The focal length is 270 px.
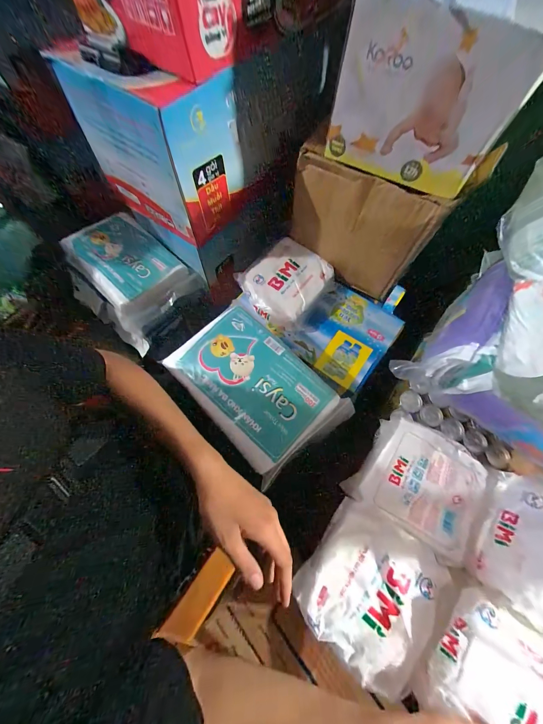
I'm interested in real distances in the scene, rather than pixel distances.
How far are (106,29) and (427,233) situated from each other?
628 mm

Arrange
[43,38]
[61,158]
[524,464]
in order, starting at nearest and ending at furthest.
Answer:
[43,38]
[524,464]
[61,158]

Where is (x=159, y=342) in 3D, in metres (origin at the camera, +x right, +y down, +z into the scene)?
(-0.351, -0.062, 0.843)

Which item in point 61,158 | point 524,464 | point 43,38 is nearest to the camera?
point 43,38

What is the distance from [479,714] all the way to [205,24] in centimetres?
93.2

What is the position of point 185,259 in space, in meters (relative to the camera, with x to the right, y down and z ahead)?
(-0.250, -0.299, 0.781)

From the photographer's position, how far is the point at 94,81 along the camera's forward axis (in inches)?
16.71

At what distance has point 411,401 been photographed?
64.5 centimetres

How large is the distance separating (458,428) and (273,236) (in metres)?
0.627

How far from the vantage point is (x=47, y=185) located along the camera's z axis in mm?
713

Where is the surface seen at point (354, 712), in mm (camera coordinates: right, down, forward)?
(95, 405, 310)

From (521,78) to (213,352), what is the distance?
56.3 cm

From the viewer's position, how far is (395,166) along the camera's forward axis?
0.456 meters

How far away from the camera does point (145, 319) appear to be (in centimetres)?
72.4

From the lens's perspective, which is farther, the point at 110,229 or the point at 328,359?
the point at 110,229

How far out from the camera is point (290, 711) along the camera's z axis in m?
0.315

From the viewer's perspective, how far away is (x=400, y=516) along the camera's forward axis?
43.5cm

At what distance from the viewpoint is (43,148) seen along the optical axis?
2.084ft

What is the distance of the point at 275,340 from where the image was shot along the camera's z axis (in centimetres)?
53.4

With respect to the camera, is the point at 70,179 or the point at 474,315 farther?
the point at 70,179

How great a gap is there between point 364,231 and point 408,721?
0.711 metres

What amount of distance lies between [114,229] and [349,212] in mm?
620
